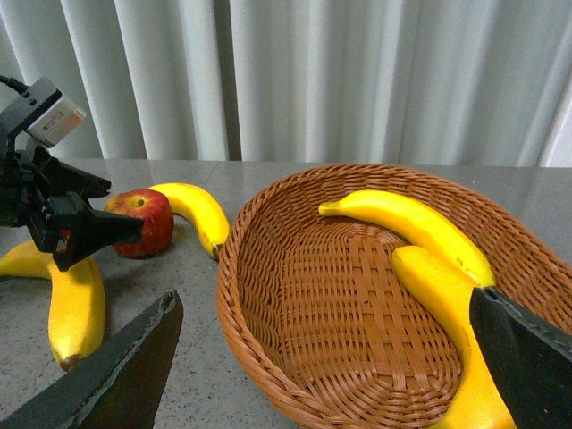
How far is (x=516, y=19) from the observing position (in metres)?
0.535

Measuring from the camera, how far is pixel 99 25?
55.5cm

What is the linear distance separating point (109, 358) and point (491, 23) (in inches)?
25.88

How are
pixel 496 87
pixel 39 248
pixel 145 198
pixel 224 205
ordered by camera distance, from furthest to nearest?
pixel 496 87, pixel 224 205, pixel 145 198, pixel 39 248

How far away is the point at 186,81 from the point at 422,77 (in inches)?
15.76

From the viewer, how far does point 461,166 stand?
62.8 cm

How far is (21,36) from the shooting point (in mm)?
537

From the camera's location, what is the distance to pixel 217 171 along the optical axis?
59.9 centimetres

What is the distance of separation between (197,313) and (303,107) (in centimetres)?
42.1

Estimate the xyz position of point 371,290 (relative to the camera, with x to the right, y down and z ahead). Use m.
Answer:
(0.077, 0.065, 0.322)

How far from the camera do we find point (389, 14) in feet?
1.714

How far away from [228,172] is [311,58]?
8.81 inches

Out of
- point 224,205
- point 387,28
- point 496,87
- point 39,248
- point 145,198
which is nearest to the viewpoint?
point 39,248

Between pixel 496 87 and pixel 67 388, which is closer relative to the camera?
pixel 67 388

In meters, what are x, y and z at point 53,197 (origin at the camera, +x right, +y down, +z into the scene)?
(-0.183, -0.017, 0.277)

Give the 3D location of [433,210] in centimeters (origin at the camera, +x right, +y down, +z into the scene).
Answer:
(15.3, -0.9, 37.1)

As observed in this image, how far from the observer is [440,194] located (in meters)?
0.390

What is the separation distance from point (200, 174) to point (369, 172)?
0.946 ft

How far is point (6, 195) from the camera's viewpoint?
0.261 metres

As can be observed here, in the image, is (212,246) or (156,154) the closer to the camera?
(212,246)

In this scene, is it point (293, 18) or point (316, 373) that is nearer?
point (316, 373)

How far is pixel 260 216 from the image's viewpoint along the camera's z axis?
351 mm

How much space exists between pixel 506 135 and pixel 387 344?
528 millimetres
